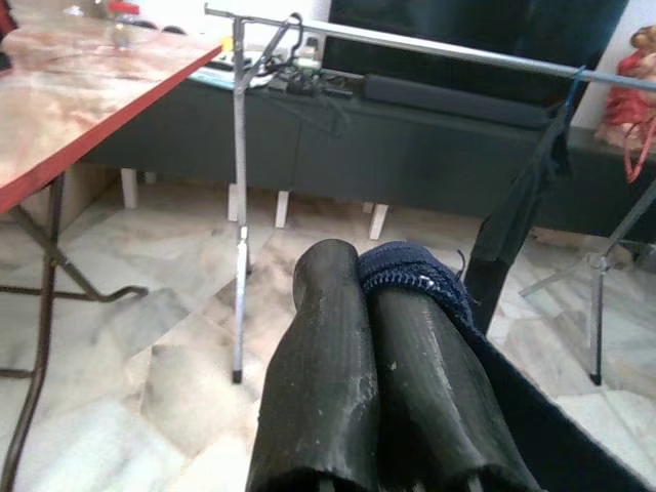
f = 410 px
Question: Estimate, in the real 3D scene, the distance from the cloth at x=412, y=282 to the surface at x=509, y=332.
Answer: 143.0 cm

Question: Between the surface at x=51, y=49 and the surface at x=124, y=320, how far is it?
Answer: 69.8 cm

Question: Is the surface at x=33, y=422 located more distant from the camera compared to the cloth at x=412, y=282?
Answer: yep

